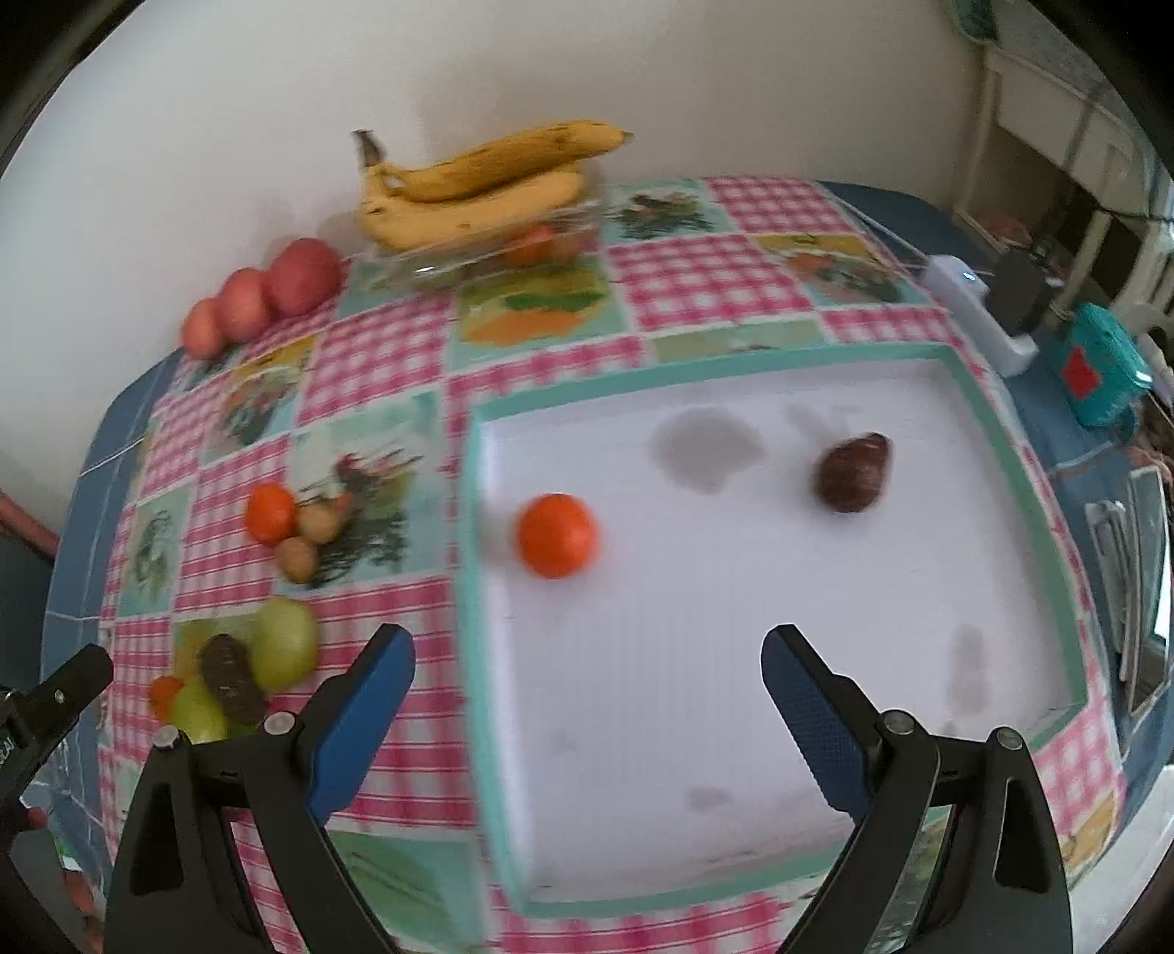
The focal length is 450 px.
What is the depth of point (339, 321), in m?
0.33
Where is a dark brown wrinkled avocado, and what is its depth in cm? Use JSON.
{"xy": [850, 475], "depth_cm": 17.4}
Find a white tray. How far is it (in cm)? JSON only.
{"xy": [642, 773], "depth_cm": 15.8}
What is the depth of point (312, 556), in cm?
21.2
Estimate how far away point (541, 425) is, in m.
0.23
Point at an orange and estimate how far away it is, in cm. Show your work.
Location: (556, 525)
Opposite edges: (541, 497), (572, 573)
Size in pixels = √((572 - 541)² + (573 - 497)²) = 82 px
Physical size ≈ 3.4 cm
Distance = focal length · physical size / size in pixels = 450 · 3.4 / 82 = 18.7 cm
